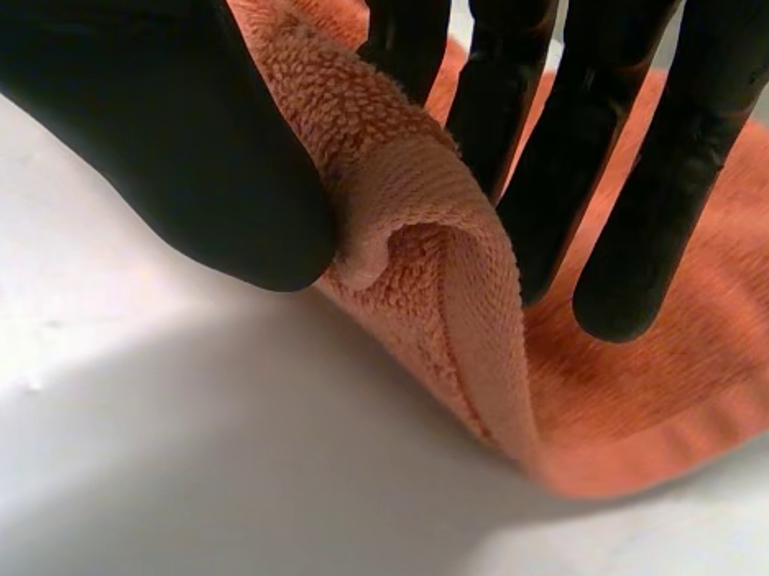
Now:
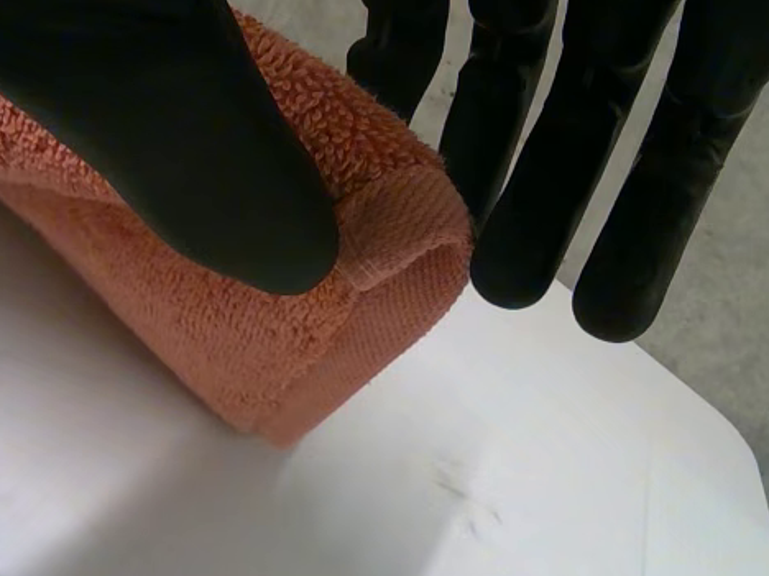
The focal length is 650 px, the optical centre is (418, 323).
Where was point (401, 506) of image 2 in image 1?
out of view
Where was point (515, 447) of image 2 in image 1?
out of view
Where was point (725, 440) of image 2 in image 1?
out of view
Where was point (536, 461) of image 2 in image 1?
out of view
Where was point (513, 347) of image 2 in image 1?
out of view
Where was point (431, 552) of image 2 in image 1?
out of view
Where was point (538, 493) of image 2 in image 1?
out of view
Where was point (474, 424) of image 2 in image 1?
out of view
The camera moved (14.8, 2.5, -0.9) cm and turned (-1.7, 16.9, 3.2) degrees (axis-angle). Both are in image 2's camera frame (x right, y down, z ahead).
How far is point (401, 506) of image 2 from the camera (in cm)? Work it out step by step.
Same point in image 1: out of view, so can't triangulate
Estimated depth ~ 27.1 cm
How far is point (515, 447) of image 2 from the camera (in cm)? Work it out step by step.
Same point in image 1: out of view, so can't triangulate
Estimated depth ~ 35.8 cm
